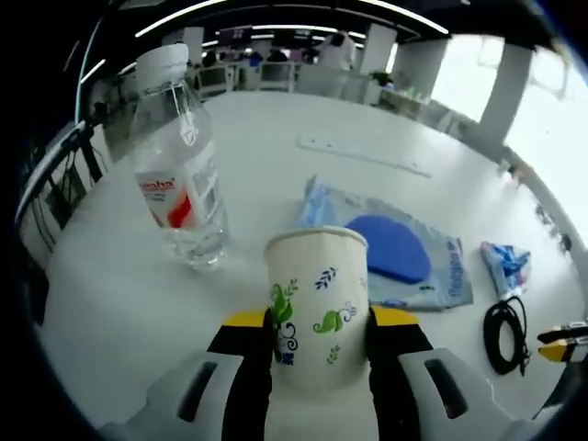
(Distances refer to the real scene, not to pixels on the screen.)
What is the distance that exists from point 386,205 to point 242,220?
0.18m

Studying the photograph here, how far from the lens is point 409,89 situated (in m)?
2.42

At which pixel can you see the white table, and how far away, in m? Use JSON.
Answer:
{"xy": [276, 129], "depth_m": 0.401}

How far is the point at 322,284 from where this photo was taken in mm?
87

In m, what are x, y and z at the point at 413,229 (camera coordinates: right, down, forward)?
(0.125, 0.003, 0.220)

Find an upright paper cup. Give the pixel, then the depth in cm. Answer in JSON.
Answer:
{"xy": [318, 299], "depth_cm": 8.5}

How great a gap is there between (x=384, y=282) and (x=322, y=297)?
113mm

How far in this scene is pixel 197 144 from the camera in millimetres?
90

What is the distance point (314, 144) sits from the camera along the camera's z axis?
0.36m

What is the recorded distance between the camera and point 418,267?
184 millimetres

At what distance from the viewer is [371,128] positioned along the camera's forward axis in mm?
509

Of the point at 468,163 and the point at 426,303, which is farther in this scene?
the point at 468,163

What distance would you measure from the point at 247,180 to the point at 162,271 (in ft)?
0.55

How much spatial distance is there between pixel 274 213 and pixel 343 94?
110.9 cm

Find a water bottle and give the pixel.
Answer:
(177, 156)

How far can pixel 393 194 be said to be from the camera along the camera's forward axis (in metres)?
0.29

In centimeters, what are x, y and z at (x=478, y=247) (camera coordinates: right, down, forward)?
(27.6, 3.5, 23.8)

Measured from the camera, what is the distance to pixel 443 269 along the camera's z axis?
7.32 inches

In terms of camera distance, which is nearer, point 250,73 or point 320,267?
point 320,267

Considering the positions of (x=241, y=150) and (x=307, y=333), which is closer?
(x=307, y=333)
